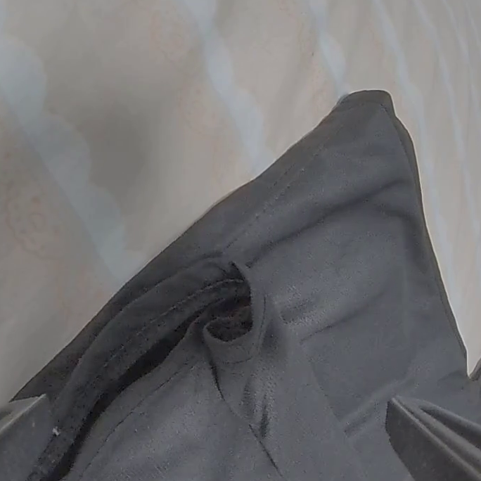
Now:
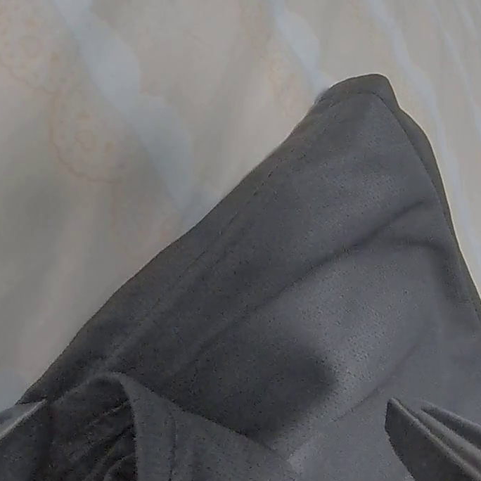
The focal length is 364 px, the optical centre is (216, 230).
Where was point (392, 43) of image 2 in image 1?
[395, 64]
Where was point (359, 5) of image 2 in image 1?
[377, 32]
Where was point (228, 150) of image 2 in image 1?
[282, 130]
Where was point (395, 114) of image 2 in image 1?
[392, 120]
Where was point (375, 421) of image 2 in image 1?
[354, 337]
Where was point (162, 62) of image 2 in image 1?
[249, 64]
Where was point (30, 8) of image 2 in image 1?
[173, 13]
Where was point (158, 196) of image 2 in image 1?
[240, 152]
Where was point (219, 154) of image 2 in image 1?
[276, 131]
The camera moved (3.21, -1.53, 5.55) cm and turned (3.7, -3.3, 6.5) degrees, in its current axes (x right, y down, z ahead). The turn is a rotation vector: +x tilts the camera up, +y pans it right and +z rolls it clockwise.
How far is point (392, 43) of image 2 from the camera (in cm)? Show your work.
Same point in image 1: (395, 64)
Lens distortion: too large to triangulate
Depth by eye ≈ 17.5 cm
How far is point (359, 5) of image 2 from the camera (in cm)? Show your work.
Same point in image 1: (377, 32)
Lens distortion: too large to triangulate
Depth by eye ≈ 16.4 cm
